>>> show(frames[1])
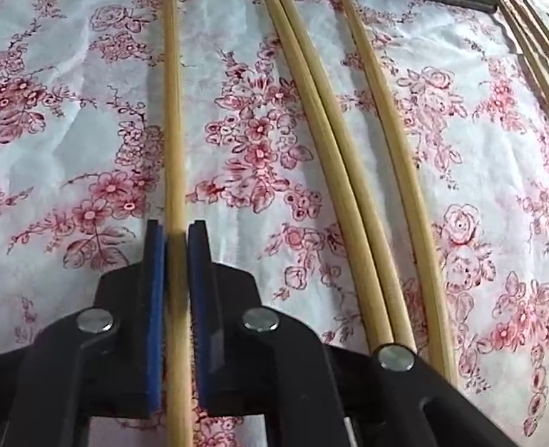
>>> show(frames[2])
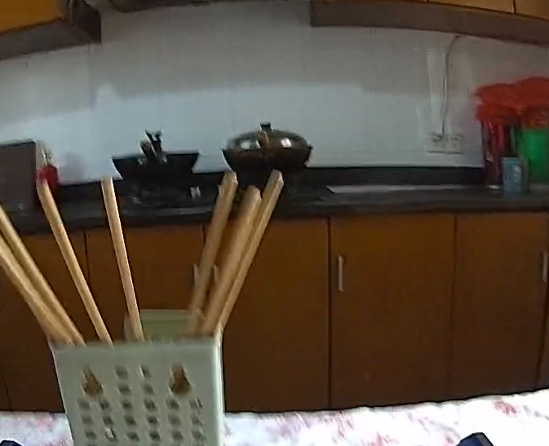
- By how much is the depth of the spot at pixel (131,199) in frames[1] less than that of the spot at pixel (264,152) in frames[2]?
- 60.7 inches.
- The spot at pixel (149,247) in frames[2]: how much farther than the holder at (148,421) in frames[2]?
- 45.0 inches.
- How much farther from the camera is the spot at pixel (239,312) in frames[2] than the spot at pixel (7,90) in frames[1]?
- 55.2 inches.
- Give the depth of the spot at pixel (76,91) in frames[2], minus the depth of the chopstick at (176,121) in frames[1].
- 72.9 inches.
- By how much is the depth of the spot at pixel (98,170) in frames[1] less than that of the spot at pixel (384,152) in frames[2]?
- 76.5 inches.
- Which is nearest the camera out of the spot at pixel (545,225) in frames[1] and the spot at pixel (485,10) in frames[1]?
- The spot at pixel (545,225) in frames[1].
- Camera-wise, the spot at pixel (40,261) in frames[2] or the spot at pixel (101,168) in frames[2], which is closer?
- The spot at pixel (40,261) in frames[2].
